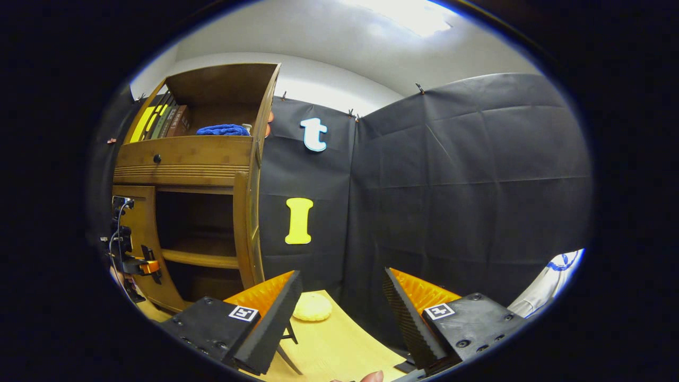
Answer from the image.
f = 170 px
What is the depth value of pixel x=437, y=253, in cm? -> Roughly 60.9 cm
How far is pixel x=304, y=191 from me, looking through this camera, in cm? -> Roughly 104.5 cm
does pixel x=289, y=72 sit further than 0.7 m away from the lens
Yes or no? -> Yes
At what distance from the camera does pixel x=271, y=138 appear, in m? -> Roughly 0.920 m
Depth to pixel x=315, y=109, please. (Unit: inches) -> Roughly 45.3 in
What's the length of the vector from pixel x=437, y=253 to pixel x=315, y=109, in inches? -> Roughly 52.0 in
